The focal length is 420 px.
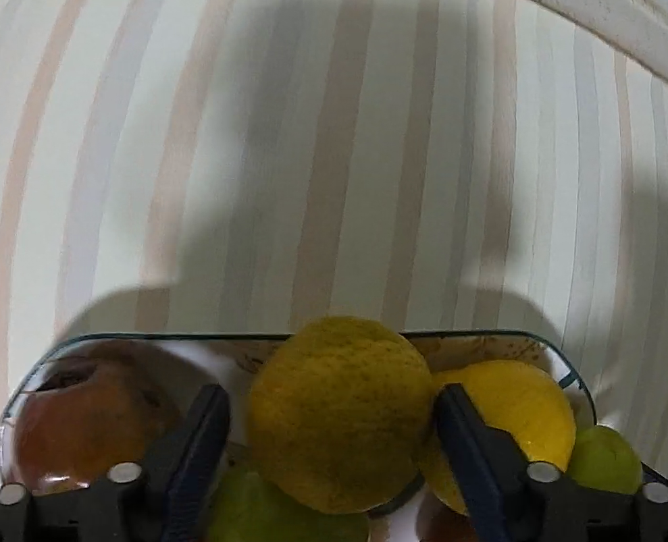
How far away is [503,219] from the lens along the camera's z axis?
0.185 meters

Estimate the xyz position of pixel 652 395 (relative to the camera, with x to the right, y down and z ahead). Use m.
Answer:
(0.216, 0.082, 0.210)

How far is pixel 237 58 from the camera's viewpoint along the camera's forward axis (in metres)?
0.163

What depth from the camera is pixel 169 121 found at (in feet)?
0.519

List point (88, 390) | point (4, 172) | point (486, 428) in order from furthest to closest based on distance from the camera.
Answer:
point (4, 172) → point (88, 390) → point (486, 428)

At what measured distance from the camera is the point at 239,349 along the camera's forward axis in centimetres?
13.9

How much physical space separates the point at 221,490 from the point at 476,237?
149 millimetres

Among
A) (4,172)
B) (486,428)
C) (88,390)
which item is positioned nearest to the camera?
(486,428)

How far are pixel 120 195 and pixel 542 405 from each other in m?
0.180

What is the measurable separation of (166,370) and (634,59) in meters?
0.338

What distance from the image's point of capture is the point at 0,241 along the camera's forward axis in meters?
0.144

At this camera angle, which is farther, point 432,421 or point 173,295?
point 173,295

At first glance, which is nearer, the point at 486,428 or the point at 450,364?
the point at 486,428

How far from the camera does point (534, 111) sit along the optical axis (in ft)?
0.618

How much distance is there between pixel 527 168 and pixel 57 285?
22.6 centimetres

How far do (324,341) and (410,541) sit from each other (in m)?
0.141

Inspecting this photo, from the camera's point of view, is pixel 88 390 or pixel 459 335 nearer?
pixel 88 390

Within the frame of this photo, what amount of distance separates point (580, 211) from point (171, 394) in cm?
21.4

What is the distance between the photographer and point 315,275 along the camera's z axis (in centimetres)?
17.0

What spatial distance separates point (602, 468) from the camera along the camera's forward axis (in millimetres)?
129

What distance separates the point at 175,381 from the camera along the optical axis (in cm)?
13.9

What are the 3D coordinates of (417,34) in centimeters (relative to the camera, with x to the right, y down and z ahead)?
(4.1, -11.6, 17.7)

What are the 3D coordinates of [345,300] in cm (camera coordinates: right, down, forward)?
(0.5, 1.2, 17.2)
